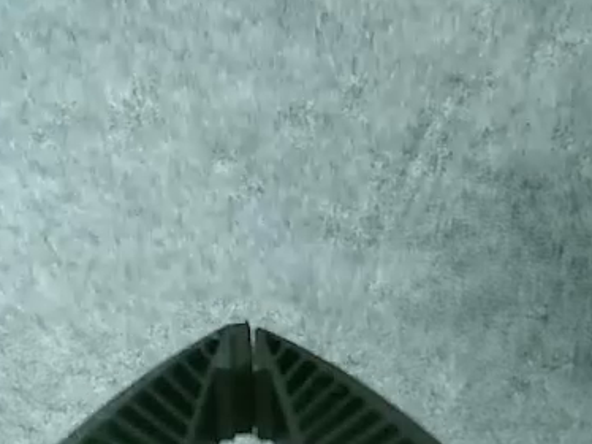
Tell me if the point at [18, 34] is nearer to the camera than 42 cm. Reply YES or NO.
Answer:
YES
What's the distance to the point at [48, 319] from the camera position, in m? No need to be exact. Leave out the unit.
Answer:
0.27
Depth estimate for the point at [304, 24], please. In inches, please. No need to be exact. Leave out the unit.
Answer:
10
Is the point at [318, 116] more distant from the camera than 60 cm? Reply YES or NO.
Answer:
NO
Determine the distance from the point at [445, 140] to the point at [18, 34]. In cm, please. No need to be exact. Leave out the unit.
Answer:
17
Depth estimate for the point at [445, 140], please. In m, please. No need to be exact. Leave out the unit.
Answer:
0.26
